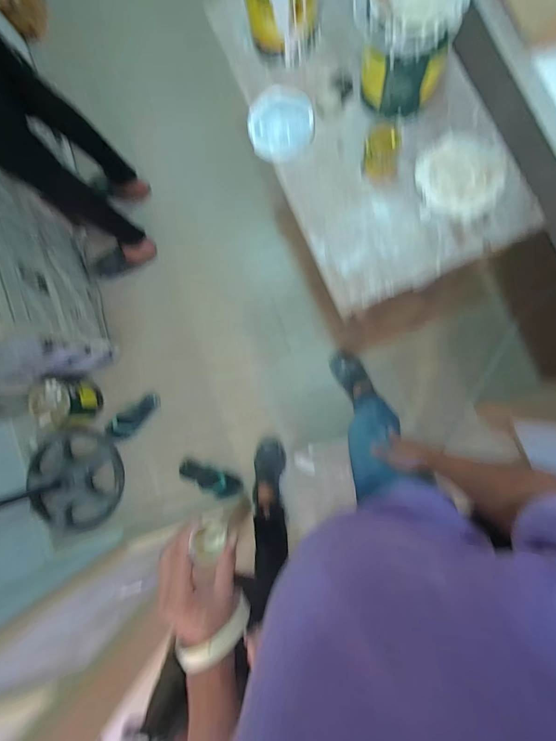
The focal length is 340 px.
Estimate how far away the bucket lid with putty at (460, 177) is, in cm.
74.1
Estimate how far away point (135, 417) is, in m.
1.442
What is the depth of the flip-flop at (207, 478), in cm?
137.8
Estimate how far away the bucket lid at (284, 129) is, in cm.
80.9
